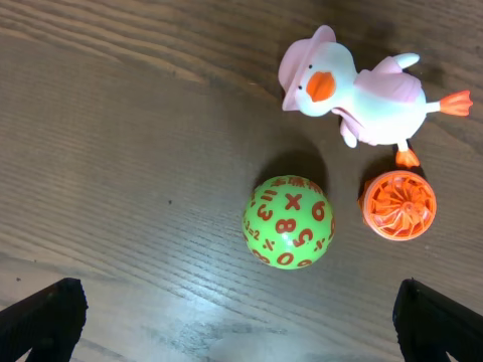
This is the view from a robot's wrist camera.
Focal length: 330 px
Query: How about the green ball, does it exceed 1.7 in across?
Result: Yep
